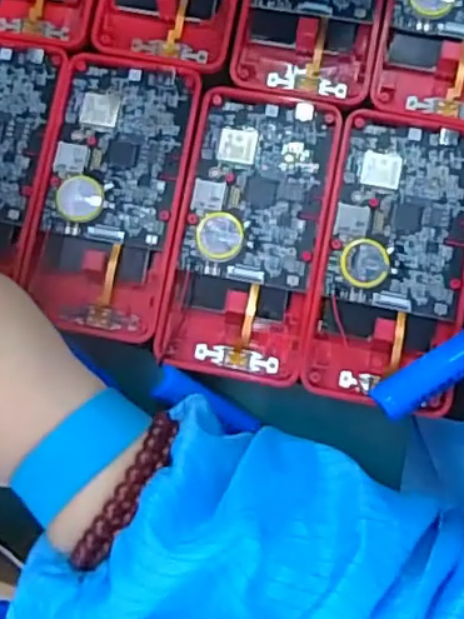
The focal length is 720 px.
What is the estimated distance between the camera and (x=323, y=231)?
30.6cm

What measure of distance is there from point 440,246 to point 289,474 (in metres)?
0.118

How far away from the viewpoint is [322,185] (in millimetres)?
308

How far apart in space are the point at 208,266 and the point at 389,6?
14.2 centimetres

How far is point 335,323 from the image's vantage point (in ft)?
1.017

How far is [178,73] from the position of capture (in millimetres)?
311

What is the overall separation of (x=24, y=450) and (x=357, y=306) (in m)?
0.145

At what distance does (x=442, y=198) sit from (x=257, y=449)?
0.135 metres

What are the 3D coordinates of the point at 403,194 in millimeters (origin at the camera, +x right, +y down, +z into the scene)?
(74, -51, 306)

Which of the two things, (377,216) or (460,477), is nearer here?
(377,216)

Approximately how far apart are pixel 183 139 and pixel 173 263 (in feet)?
0.181

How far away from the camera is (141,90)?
314 mm

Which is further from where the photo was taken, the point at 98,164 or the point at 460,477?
the point at 460,477

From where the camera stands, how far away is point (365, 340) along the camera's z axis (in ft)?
1.018

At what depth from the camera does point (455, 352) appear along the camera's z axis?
11.28 inches

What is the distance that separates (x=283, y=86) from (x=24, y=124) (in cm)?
11.9

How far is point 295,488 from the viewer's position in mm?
255

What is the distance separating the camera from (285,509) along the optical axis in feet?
0.820

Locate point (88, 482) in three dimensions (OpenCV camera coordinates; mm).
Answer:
(-46, 54, 242)

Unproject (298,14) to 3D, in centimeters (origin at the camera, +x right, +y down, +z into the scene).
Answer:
(3.0, -13.5, 31.1)

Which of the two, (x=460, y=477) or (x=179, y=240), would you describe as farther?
(x=460, y=477)
